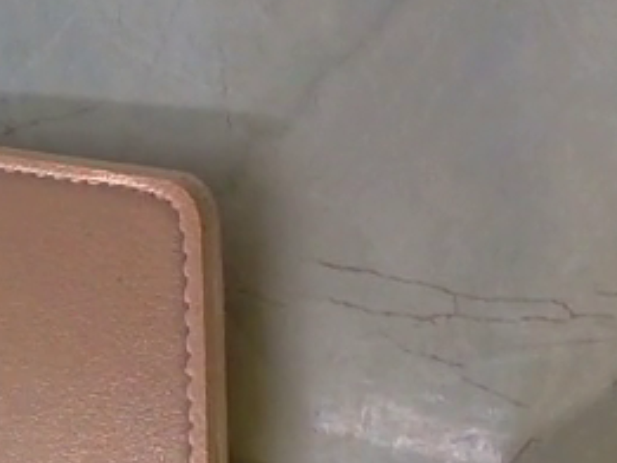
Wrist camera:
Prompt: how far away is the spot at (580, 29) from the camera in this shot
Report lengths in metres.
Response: 0.087 metres

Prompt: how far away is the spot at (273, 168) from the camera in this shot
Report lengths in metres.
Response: 0.110 metres

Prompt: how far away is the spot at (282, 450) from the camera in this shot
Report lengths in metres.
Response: 0.118 metres

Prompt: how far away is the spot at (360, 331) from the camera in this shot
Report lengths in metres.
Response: 0.108 metres

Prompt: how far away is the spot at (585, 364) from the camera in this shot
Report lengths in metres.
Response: 0.093 metres

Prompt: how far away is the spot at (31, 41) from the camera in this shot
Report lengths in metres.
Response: 0.128 metres

